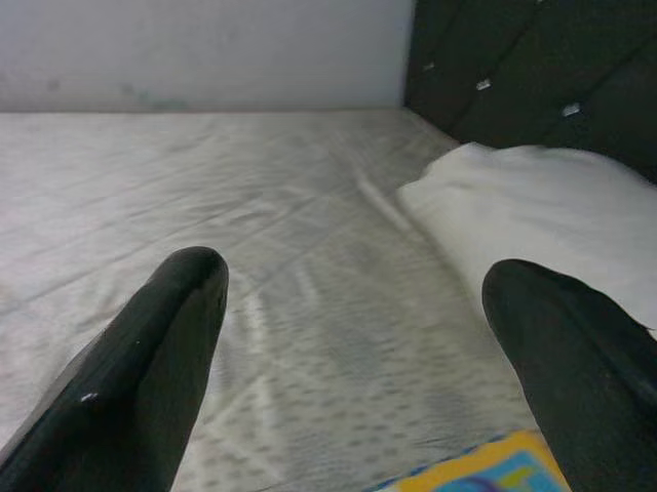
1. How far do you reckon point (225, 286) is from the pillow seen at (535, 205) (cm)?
Around 45.9cm, point to point.
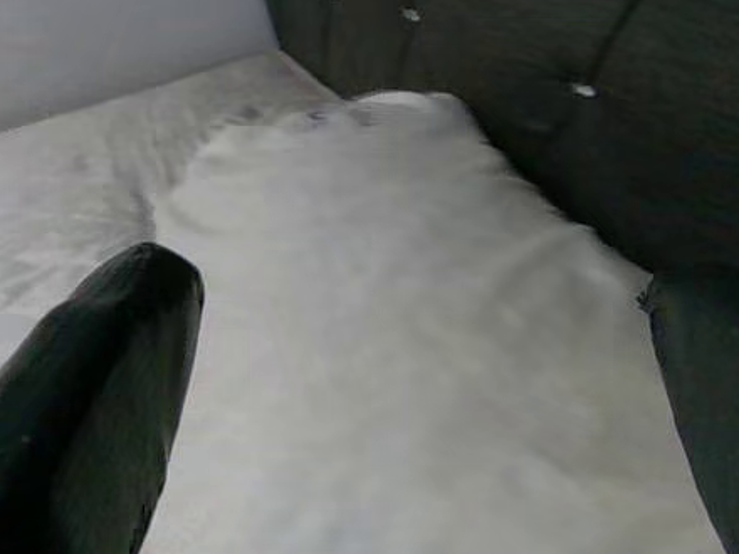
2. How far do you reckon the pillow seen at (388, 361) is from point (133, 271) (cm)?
Around 24.0cm, point to point.
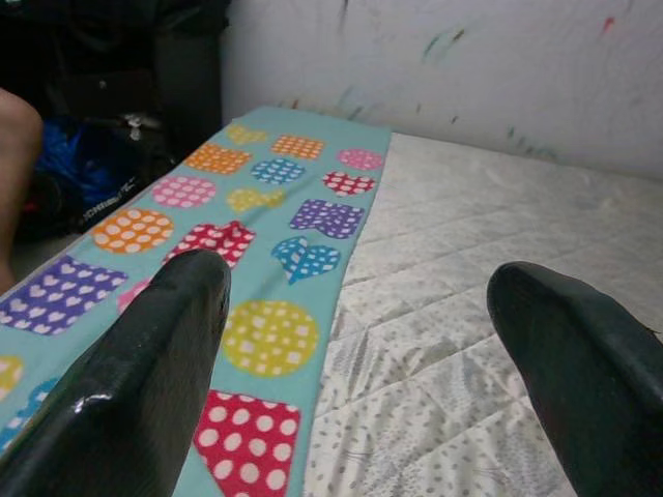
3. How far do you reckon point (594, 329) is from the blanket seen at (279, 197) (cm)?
Around 87.1cm, point to point.
